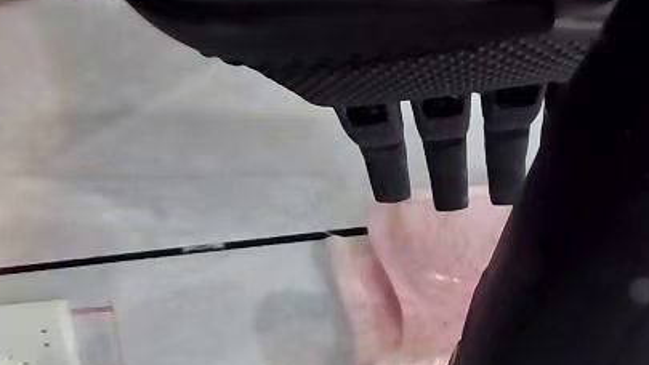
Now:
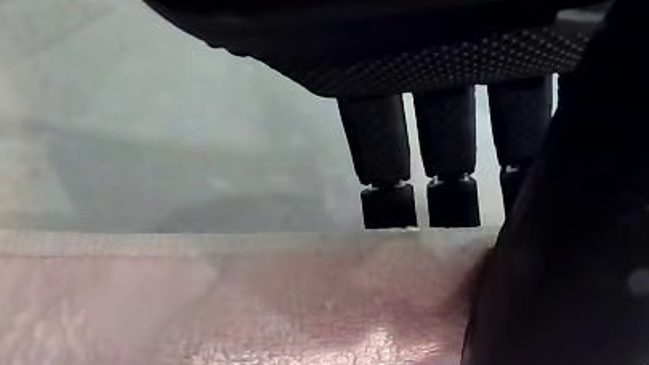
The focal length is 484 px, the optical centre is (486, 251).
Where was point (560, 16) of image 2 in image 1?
on the gripper
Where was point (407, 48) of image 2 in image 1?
on the gripper
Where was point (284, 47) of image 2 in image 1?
on the gripper
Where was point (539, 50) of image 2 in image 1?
on the gripper
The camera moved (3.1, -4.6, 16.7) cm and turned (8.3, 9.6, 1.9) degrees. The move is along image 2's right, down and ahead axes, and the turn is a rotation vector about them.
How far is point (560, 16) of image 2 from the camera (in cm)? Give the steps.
Match in image 1: it moves with the camera, so can't triangulate
Estimated depth ≈ 5.8 cm
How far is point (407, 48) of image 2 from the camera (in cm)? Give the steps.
Match in image 1: it moves with the camera, so can't triangulate
Estimated depth ≈ 6.4 cm
